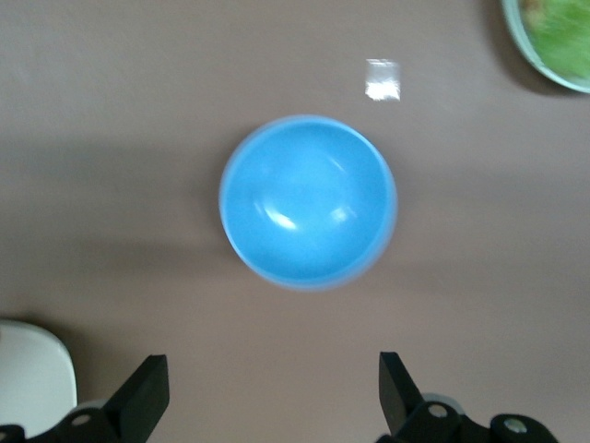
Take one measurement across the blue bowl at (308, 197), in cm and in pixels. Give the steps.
Physical size ≈ 13.9 cm
Opposite edges: (308, 115), (308, 289)
Apparent size = 289 − 115 = 174 px
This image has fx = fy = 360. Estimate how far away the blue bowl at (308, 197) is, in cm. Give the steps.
Depth = focal length × physical size / apparent size = 360 × 13.9 / 174 = 28.8 cm
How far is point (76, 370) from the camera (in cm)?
36.2
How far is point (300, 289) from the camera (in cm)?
35.6
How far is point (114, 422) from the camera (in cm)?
11.0
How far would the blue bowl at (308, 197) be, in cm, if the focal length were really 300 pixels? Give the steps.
Depth = focal length × physical size / apparent size = 300 × 13.9 / 174 = 24.0 cm
